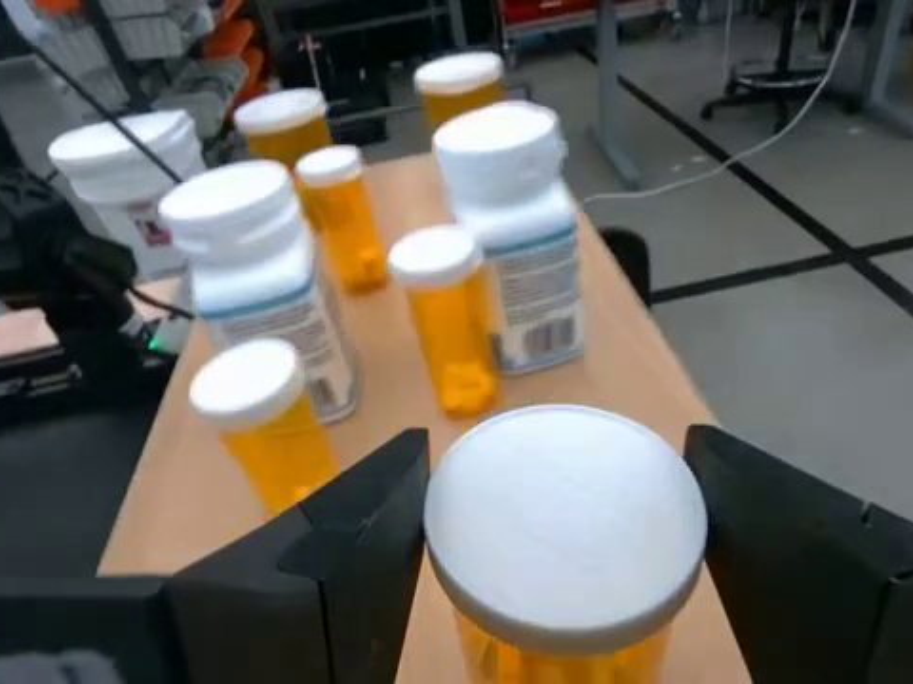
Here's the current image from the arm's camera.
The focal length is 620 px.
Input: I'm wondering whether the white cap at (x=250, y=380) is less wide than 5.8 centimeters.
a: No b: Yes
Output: b
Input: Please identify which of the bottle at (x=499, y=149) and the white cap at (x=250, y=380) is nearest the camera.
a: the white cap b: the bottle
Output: a
